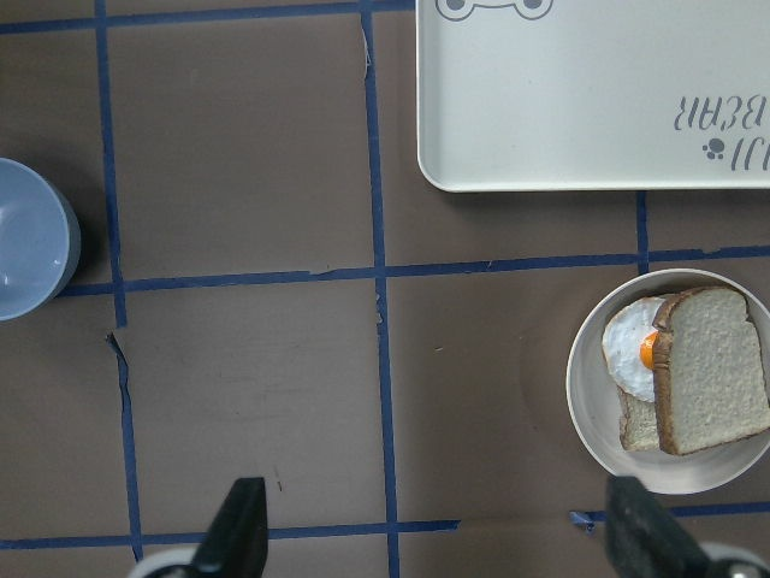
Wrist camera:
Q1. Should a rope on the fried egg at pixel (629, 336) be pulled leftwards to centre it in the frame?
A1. yes

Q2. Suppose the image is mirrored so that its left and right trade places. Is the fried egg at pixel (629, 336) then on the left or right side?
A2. left

